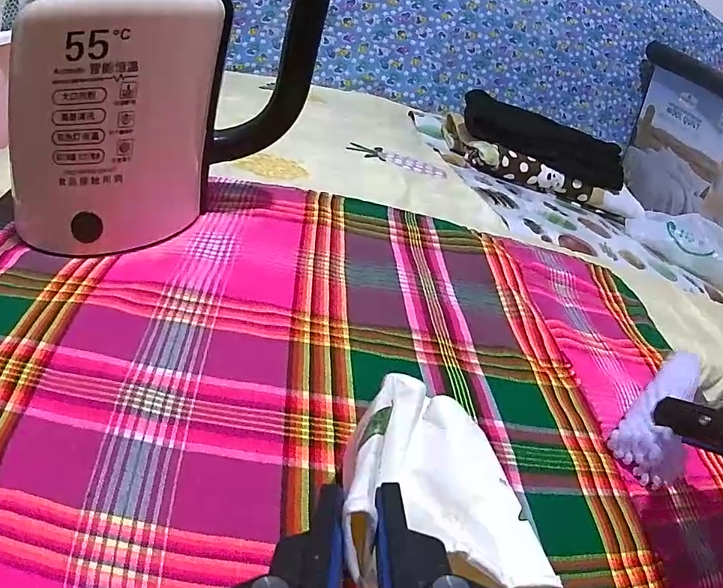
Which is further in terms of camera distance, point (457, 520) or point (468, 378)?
point (468, 378)

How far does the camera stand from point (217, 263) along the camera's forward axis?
26.6 cm

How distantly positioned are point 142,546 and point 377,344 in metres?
0.153

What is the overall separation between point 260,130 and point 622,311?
0.335 metres

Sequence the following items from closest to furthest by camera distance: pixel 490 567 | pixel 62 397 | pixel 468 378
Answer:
pixel 490 567 → pixel 62 397 → pixel 468 378

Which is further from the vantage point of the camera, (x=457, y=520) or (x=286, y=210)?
(x=286, y=210)

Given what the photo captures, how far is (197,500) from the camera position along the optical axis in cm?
14.2

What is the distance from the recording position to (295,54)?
0.903 feet

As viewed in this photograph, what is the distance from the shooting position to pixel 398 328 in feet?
0.842

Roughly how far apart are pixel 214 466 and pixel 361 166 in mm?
651

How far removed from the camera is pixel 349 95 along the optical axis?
1204mm

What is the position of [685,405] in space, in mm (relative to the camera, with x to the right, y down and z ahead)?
(168, 49, 192)

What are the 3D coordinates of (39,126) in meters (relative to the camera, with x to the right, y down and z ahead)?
(-0.173, -0.102, 0.199)

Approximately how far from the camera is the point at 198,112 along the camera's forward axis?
0.859 feet

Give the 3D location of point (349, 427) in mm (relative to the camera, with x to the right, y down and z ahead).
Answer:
(-5, 56, 189)

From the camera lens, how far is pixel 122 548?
117 millimetres

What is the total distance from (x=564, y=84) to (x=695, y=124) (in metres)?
0.421

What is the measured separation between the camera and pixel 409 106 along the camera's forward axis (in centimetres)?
128.4

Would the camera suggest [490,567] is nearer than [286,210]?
Yes

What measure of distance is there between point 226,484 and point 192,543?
1.07 inches

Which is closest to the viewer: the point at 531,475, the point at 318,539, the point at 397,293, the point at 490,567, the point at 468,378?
the point at 318,539

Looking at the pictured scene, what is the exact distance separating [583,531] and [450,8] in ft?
4.387

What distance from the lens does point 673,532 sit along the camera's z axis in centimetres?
17.6
